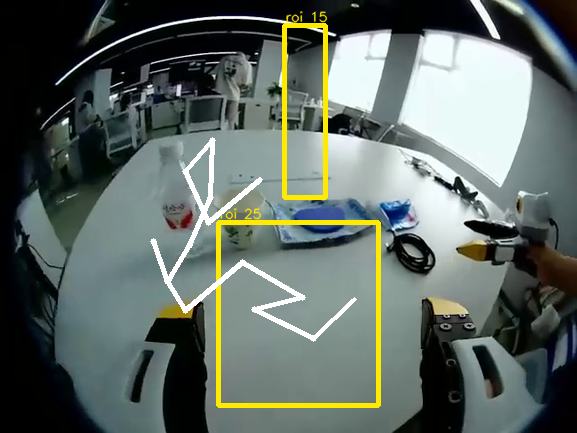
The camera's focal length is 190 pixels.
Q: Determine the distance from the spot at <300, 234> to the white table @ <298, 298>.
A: Approx. 0.124 m
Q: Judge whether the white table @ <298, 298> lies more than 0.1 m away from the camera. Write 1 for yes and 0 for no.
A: 1
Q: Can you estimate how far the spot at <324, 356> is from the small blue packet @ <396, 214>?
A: Approx. 0.380 m
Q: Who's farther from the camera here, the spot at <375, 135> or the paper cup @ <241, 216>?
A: The spot at <375, 135>
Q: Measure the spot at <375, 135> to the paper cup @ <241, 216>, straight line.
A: Approx. 2.656 m
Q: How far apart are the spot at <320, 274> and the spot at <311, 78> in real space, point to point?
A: Approx. 5.286 m
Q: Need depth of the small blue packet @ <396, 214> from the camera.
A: Approx. 0.450 m
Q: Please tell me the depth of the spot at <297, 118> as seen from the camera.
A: Approx. 2.939 m
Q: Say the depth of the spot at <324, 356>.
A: Approx. 0.191 m
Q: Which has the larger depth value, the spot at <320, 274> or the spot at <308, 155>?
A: The spot at <308, 155>
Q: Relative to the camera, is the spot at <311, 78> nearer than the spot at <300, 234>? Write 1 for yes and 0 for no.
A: 0
